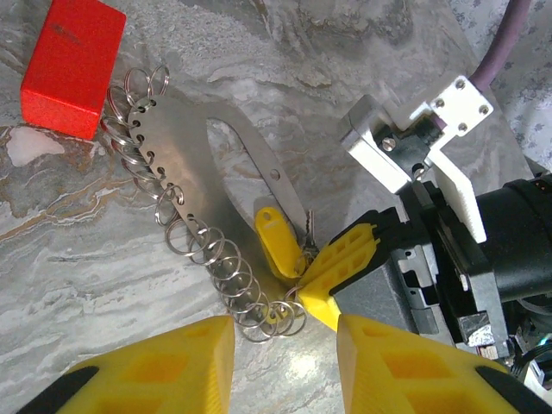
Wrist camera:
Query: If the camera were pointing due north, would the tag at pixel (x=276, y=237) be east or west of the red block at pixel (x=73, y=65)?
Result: East
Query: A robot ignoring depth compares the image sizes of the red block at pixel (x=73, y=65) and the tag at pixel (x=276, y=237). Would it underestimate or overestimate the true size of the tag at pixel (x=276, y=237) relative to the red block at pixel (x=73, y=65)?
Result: Underestimate
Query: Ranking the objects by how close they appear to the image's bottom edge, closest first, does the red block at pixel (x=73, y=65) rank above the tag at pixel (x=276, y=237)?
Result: No
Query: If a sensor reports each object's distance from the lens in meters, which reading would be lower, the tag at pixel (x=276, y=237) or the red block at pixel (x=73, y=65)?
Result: The red block
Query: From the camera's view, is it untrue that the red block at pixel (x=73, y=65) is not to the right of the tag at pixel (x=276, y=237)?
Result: No
